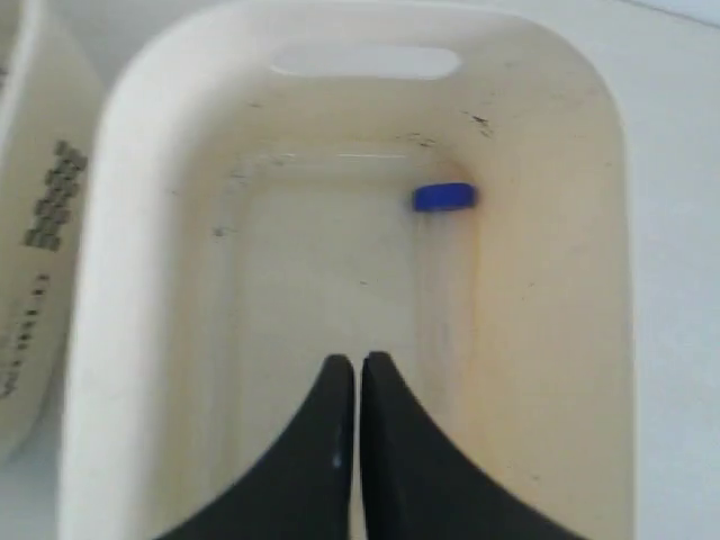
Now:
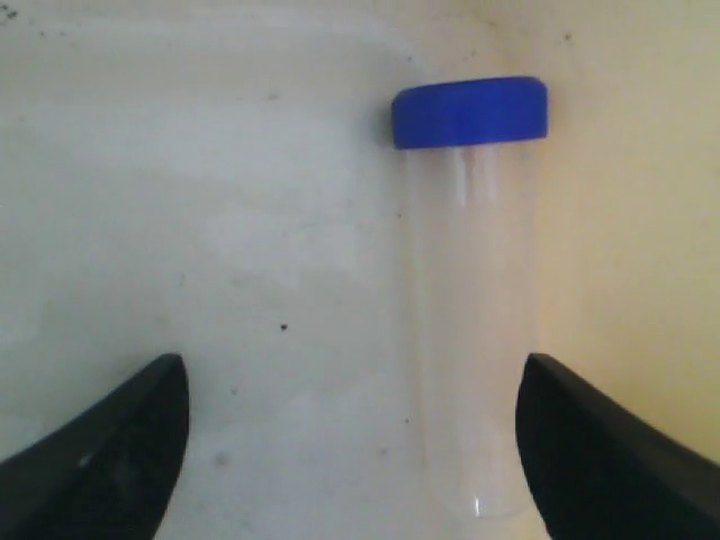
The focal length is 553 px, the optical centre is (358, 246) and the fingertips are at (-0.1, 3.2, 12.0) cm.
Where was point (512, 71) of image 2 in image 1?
[456, 180]
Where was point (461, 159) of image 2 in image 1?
[438, 215]
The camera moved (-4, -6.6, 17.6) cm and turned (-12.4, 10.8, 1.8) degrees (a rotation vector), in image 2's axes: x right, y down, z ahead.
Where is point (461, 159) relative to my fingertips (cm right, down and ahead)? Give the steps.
In image 1: (438, 215)
Lens distortion: small
With the camera's turn undone = (438, 215) rotated by (12.4, -10.8, -1.8) degrees = (331, 91)
Parallax in x = 331 - 461 = -130 px
Pixels from centre = 331 - 358 = -27 px
Depth = (focal length * move right - pixels from centre * move ahead) / parallax = (553 * (-4) - (-27) * 17.6) / (-130) = (-2212 - (-475.2)) / (-130) = -1736.8 / (-130) = 13.4 cm
Right of the camera = (x - centre x) * depth / focal length = (461 - 358) * 13.4 / 553 = 2.5 cm
Down from the camera = (y - centre y) * depth / focal length = (159 - 246) * 13.4 / 553 = -2.1 cm
From the fingertips = (right, down, depth) - fingertips = (2.5, -2.1, 13.4) - (-0.1, 3.2, 12.0) = (2.6, -5.3, 1.4) cm
Between the fingers? no
